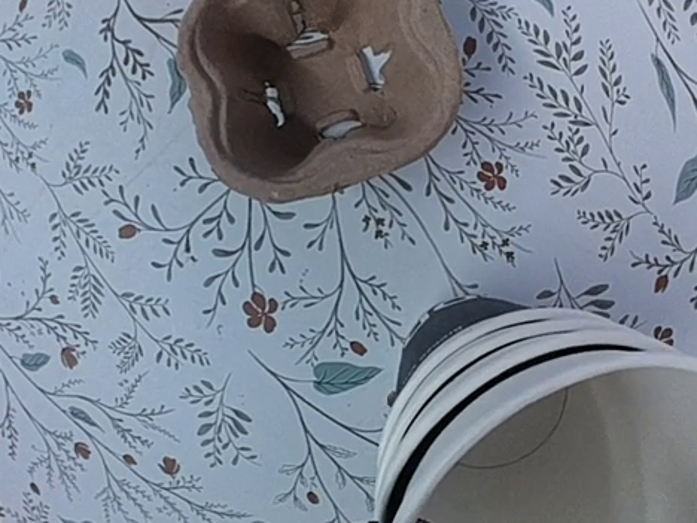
deeper object, the top cup at (605, 482) vs the spot at pixel (128, 55) - the spot at pixel (128, 55)
the spot at pixel (496, 376) or the spot at pixel (693, 33) in front - the spot at pixel (496, 376)
the spot at pixel (393, 176) camera range - 23.1 centimetres
the spot at pixel (507, 471) to the top cup at (605, 482) straight line - 4.3 centimetres
